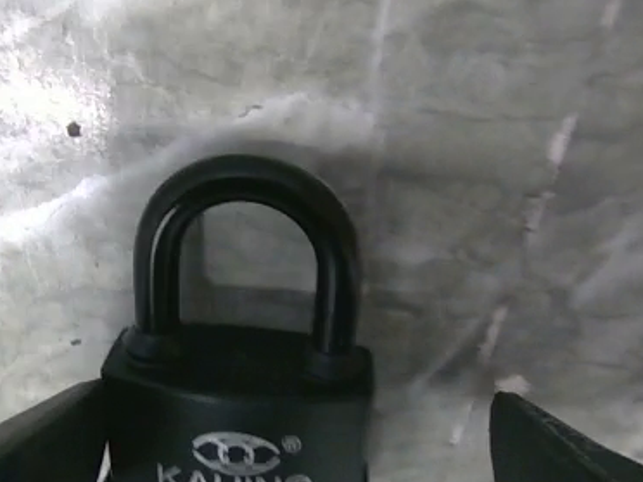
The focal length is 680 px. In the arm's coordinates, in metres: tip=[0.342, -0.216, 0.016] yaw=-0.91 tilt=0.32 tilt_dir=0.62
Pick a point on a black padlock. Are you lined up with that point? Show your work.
Black padlock: at (237, 422)
Spot straight below the gripper: (299, 402)
Error right in the picture: about -0.011 m
Error up in the picture: about 0.011 m, ignoring height (the point only appears below the landing spot because of the viewpoint)
Picture right, in the arm's axes = (cos(yaw), sin(yaw)) = (cos(-0.91), sin(-0.91)) = (0.614, -0.790)
Picture up, in the arm's axes = (-sin(yaw), cos(yaw)) = (0.790, 0.614)
Move = error right * picture right + error up * picture up = -0.011 * (0.614, -0.790) + 0.011 * (0.790, 0.614) = (0.002, 0.015) m
Goal = tip + move = (0.342, -0.216) + (0.002, 0.015) = (0.344, -0.201) m
Length of the move = sqrt(0.002^2 + 0.015^2) = 0.015 m
Lined up (within 0.02 m)? 0.015 < 0.02, so yes
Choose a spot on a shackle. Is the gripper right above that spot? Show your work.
Shackle: at (234, 178)
Spot straight below the gripper: (299, 402)
Error right in the picture: about -0.010 m
Error up in the picture: about 0.052 m
Picture right, in the arm's axes = (cos(yaw), sin(yaw)) = (cos(-0.91), sin(-0.91)) = (0.614, -0.790)
Picture up, in the arm's axes = (-sin(yaw), cos(yaw)) = (0.790, 0.614)
Move = error right * picture right + error up * picture up = -0.010 * (0.614, -0.790) + 0.052 * (0.790, 0.614) = (0.035, 0.040) m
Goal = tip + move = (0.342, -0.216) + (0.035, 0.040) = (0.377, -0.176) m
Length of the move = sqrt(0.035^2 + 0.040^2) = 0.053 m
Lined up (within 0.02 m)? 0.053 >= 0.02, so no
